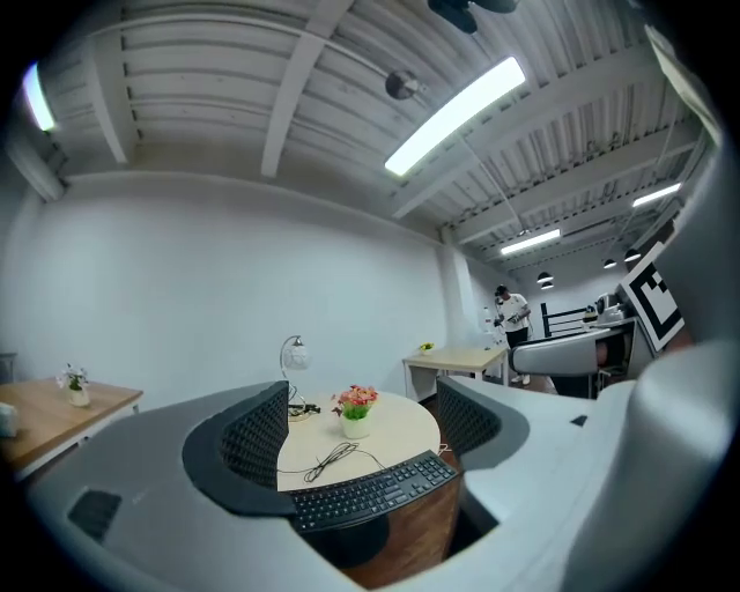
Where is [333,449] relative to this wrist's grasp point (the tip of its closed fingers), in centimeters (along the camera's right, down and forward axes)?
(-12.3, 49.1, 36.3)

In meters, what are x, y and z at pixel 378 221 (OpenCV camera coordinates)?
(0.160, -0.960, 2.277)

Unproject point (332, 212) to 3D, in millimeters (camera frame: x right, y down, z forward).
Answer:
(-406, -936, 1925)

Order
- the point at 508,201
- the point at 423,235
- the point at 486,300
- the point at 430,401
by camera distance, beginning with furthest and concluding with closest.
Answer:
the point at 486,300, the point at 423,235, the point at 430,401, the point at 508,201

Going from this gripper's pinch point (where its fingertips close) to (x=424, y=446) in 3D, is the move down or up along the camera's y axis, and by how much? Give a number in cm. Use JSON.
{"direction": "down", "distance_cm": 46.0}

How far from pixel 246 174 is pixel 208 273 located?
3.400ft

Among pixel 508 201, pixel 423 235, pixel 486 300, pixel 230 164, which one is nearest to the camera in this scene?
pixel 230 164

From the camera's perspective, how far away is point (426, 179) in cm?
181.3

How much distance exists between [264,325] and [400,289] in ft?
5.525

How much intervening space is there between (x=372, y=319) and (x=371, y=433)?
1.424 meters

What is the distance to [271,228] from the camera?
1.497 meters

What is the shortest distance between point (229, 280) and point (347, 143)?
1.742m

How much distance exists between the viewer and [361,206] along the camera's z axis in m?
2.076

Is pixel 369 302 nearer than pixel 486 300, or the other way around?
pixel 369 302

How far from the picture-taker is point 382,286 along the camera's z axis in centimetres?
214.6

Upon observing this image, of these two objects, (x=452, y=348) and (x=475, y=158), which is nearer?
(x=475, y=158)

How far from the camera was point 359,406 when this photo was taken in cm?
57.5

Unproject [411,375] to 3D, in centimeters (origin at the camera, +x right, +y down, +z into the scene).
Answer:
(58.2, 110.8, 213.3)

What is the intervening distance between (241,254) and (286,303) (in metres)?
0.593

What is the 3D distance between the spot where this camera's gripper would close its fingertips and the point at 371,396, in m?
0.614

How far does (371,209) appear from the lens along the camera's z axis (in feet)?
7.116

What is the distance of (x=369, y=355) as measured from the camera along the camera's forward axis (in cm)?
185.6

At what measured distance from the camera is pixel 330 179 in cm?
187.1

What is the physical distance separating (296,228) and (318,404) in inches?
61.61

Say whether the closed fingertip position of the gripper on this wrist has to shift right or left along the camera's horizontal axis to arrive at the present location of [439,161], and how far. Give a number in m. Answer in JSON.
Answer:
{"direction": "right", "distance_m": 0.822}

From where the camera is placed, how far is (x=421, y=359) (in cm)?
198.7

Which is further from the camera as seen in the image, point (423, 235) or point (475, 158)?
point (423, 235)
